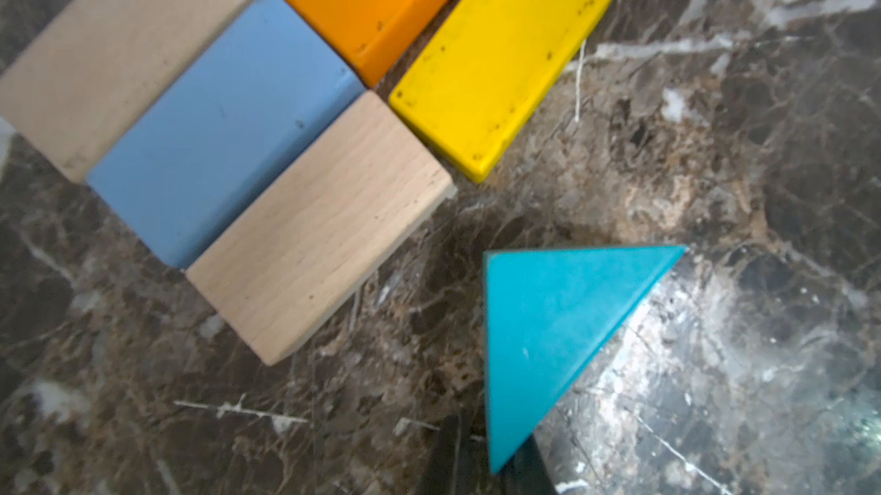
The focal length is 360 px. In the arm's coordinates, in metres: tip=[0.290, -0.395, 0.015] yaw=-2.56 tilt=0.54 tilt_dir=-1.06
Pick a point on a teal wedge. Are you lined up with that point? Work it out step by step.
Teal wedge: at (554, 332)
Spot straight below the gripper: (484, 427)
Gap right in the image ≈ 0.013 m
Gap up in the image ≈ 0.030 m
Image right, in the arm's axes = (cos(yaw), sin(yaw)) = (cos(-2.56), sin(-2.56)) = (-0.836, -0.549)
Image up, in the arm's axes = (-sin(yaw), cos(yaw)) = (0.549, -0.836)
Move = gap right × image right + gap up × image up = 0.013 × (-0.836, -0.549) + 0.030 × (0.549, -0.836) = (0.006, -0.032) m
Target = tip + move = (0.290, -0.395) + (0.006, -0.032) = (0.296, -0.427) m
Length of the move = √(0.006² + (-0.032)²) = 0.033 m
Lined up (within 0.02 m)? 0.033 ≥ 0.02, so no
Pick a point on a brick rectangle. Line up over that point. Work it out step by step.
Brick rectangle: at (223, 129)
Spot straight below the gripper: (484, 427)
Gap right in the image ≈ -0.062 m
Gap up in the image ≈ 0.072 m
Image right, in the arm's axes = (cos(yaw), sin(yaw)) = (cos(-2.56), sin(-2.56)) = (-0.836, -0.549)
Image up, in the arm's axes = (-sin(yaw), cos(yaw)) = (0.549, -0.836)
Move = gap right × image right + gap up × image up = -0.062 × (-0.836, -0.549) + 0.072 × (0.549, -0.836) = (0.091, -0.026) m
Target = tip + move = (0.290, -0.395) + (0.091, -0.026) = (0.381, -0.421) m
Length of the move = √(0.091² + (-0.026)²) = 0.095 m
Lined up already (within 0.02 m)? 0.095 ≥ 0.02, so no
